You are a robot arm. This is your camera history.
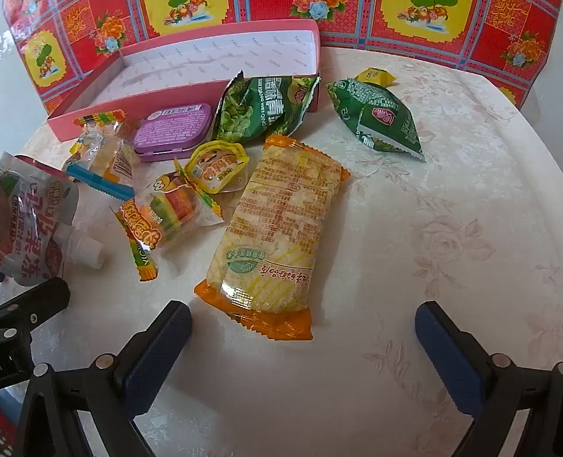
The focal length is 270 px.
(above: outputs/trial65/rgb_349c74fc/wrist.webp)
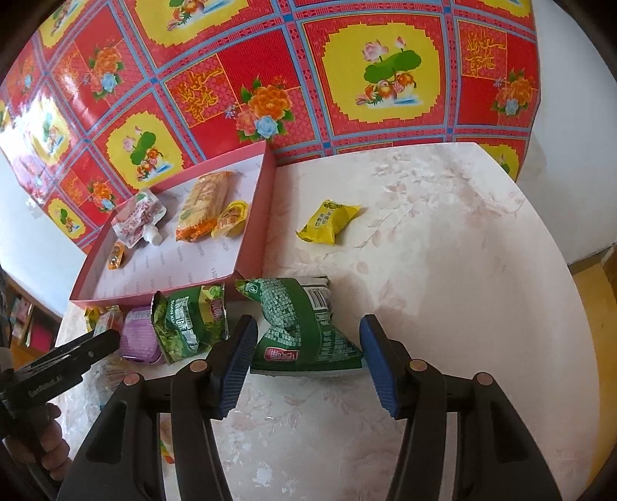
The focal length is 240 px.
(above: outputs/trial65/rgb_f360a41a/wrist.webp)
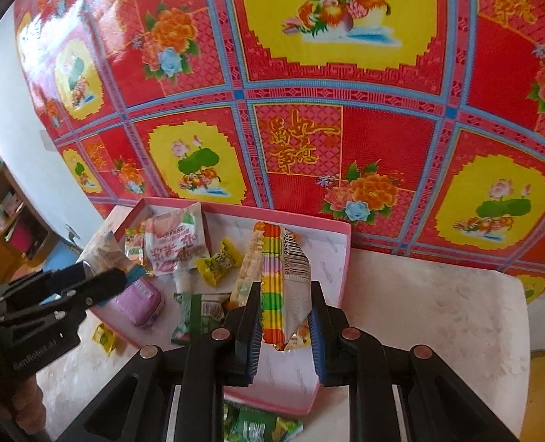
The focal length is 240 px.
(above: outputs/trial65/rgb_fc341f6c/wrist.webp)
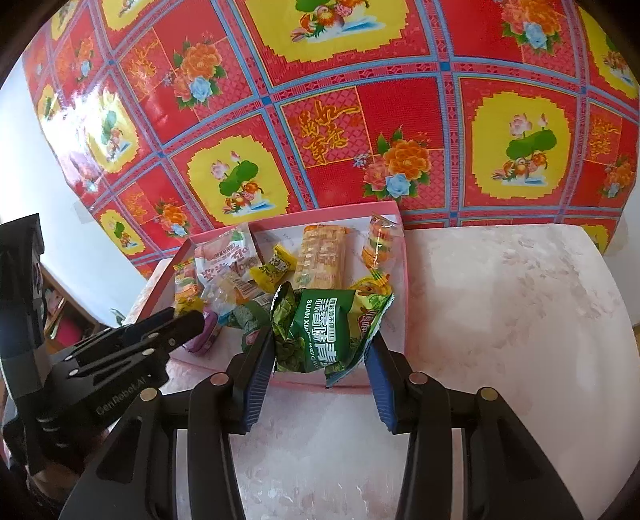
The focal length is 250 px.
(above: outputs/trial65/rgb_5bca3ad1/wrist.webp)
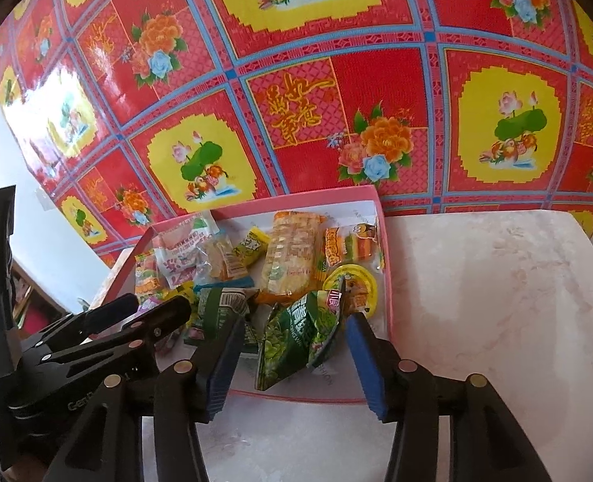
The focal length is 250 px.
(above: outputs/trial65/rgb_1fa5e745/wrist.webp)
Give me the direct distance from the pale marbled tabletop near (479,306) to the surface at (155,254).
29.1 centimetres

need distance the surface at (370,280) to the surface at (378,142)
10.7 centimetres

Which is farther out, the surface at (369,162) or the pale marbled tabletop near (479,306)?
the surface at (369,162)

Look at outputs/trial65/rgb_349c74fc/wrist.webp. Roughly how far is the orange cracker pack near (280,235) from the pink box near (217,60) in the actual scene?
24.4 centimetres

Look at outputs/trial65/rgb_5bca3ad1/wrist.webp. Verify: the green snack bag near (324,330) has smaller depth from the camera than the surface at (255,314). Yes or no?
yes

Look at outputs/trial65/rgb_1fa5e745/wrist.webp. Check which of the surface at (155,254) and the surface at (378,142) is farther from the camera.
the surface at (155,254)

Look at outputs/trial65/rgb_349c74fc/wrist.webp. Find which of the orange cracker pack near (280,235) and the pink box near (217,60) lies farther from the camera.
the pink box

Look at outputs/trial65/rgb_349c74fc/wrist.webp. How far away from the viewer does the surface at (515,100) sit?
26.3 centimetres

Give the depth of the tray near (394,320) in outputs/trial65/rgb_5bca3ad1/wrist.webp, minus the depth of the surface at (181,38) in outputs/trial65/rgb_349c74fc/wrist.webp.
-9.4 centimetres

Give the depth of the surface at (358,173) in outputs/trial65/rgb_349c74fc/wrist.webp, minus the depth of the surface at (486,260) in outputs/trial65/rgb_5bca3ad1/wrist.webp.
-3.0 centimetres

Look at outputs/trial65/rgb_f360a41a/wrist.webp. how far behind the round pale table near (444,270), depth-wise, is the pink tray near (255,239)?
3.3 centimetres

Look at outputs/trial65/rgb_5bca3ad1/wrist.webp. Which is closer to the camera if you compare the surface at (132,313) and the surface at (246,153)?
the surface at (246,153)

